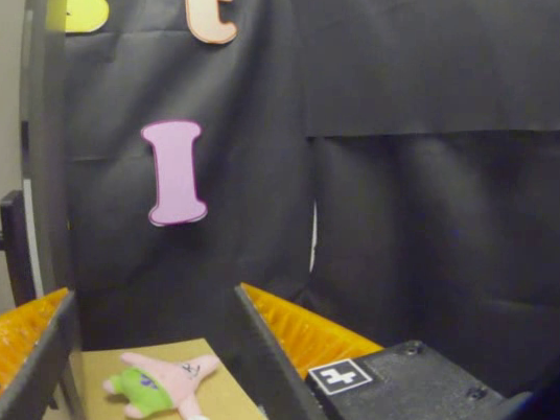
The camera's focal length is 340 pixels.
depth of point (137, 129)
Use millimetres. 812 mm.
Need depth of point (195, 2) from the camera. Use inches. 31.8 in.
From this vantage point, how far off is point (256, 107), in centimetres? 97.7 cm.
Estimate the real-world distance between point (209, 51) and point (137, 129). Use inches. 13.7 in.
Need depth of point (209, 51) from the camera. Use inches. 34.3 in.
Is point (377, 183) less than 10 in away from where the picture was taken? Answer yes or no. No.
